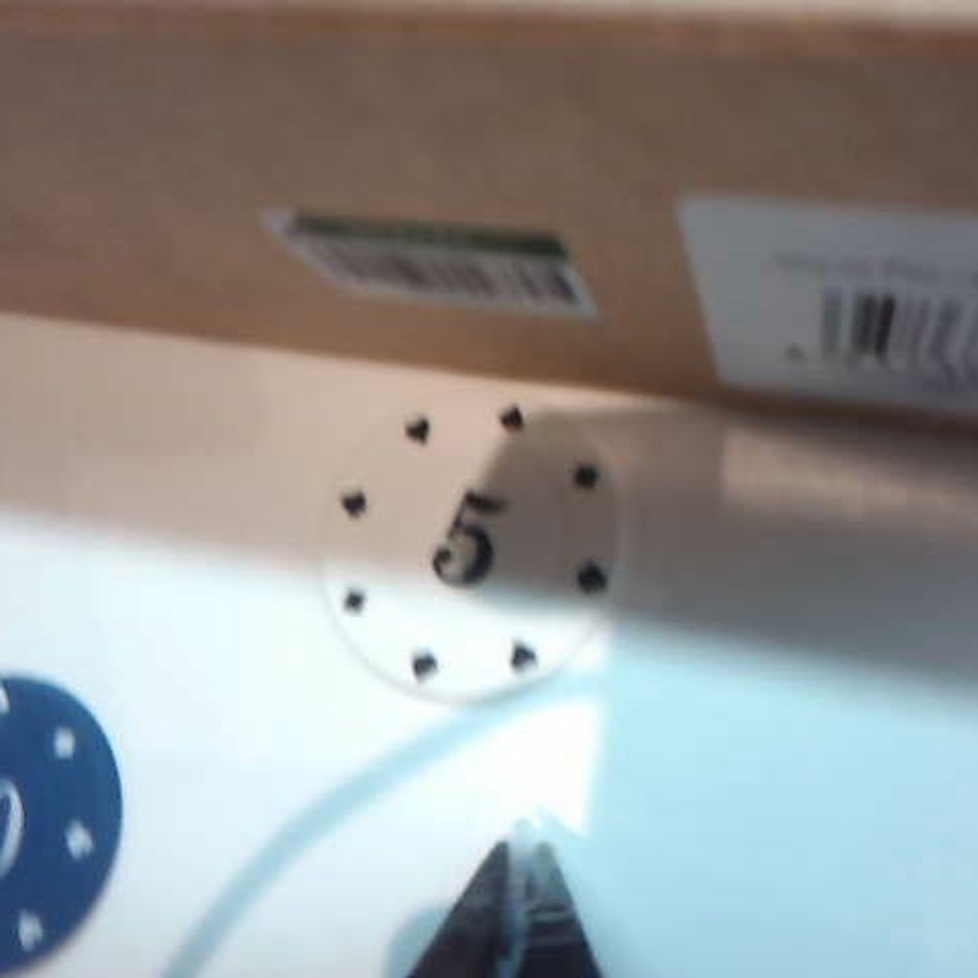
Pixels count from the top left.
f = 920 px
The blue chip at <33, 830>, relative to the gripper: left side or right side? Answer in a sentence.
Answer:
To reach the blue chip at <33, 830>, the hand has to go left.
